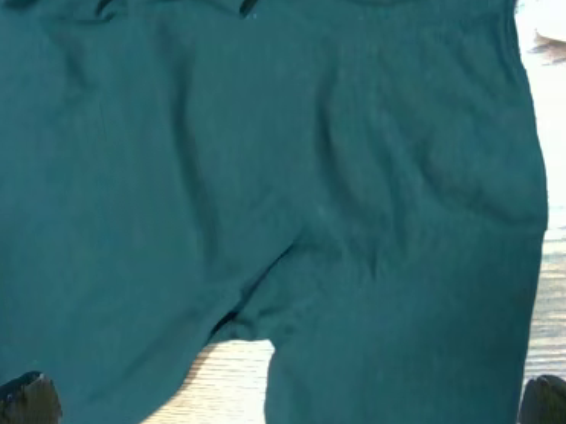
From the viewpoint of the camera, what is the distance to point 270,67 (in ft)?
1.157

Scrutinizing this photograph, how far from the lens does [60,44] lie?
0.425m

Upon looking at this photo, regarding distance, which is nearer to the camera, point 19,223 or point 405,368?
point 405,368

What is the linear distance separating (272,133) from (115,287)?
0.598ft

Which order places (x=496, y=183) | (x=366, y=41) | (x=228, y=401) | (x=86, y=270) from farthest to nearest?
(x=86, y=270), (x=228, y=401), (x=366, y=41), (x=496, y=183)

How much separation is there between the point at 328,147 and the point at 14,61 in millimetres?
304

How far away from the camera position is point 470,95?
30.2cm

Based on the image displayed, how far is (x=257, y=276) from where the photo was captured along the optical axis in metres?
0.354

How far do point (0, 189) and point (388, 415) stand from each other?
389mm

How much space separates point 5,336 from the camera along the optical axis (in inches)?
18.02

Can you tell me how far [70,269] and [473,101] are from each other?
345 mm

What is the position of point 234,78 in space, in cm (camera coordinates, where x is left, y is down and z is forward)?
(3.5, -9.8, 36.4)

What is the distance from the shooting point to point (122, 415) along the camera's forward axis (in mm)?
404

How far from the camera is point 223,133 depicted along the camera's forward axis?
36.8 centimetres

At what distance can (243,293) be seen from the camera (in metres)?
0.358

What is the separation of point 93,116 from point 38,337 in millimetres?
203

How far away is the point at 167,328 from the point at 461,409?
0.717 ft

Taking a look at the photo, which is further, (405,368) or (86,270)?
(86,270)

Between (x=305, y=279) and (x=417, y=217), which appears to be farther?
(x=305, y=279)

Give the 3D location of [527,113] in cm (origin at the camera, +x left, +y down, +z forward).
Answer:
(-14.4, -5.8, 29.0)

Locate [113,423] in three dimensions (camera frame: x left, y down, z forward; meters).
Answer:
(0.140, 0.175, 0.408)

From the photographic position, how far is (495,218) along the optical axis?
29.7 cm

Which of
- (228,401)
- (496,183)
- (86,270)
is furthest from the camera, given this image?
(86,270)
